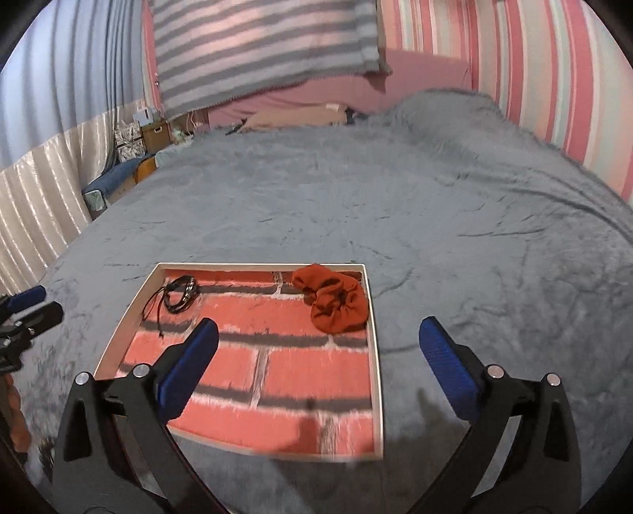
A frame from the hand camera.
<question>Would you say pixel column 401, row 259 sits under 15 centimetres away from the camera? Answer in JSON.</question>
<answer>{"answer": false}</answer>
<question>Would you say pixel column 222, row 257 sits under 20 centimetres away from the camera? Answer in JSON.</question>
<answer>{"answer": false}</answer>
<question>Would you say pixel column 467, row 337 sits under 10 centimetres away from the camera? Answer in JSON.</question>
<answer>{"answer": false}</answer>
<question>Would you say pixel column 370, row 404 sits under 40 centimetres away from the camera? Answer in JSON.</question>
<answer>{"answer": true}</answer>
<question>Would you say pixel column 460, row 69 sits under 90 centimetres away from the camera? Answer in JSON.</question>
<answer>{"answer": false}</answer>
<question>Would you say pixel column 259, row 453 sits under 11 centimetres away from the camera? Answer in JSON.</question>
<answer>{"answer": false}</answer>
